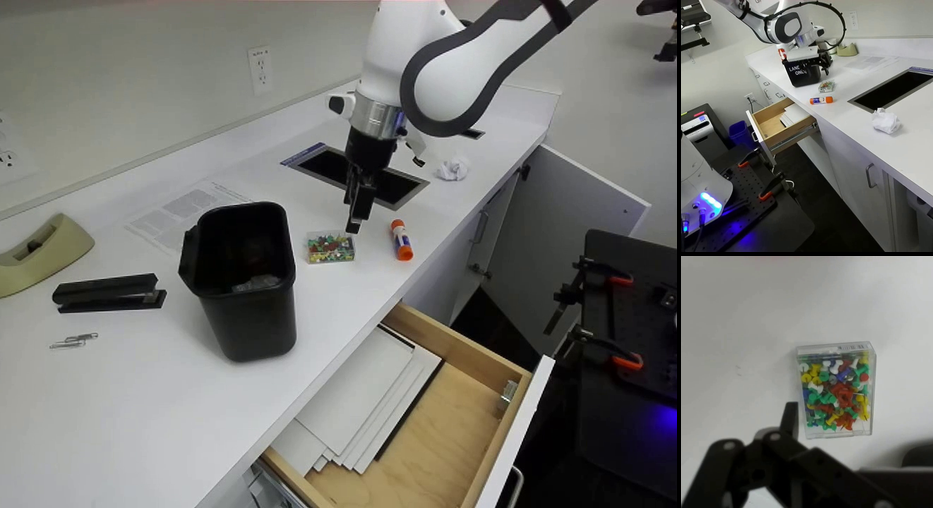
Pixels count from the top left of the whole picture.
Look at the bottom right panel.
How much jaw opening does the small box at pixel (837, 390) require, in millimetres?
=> 66 mm
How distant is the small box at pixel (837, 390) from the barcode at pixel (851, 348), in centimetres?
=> 4.0 cm
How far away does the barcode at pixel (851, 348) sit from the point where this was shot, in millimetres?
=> 222 mm
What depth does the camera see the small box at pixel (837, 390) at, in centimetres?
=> 23.1 cm
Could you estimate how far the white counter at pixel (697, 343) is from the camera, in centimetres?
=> 22.7 cm
